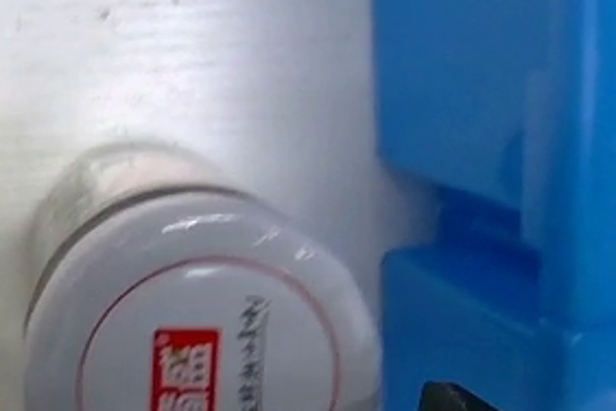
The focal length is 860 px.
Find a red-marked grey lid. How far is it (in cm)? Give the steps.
Position in the image: (204, 368)
Edges: (29, 368), (376, 368)
Size in the image = 376 - 29 = 347 px
True size ≈ 5.8 cm
Distance = focal length * true size / size in the image = 860 * 5.8 / 347 = 14.4 cm
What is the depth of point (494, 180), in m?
0.170
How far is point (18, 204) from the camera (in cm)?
22.2
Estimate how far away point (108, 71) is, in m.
0.217
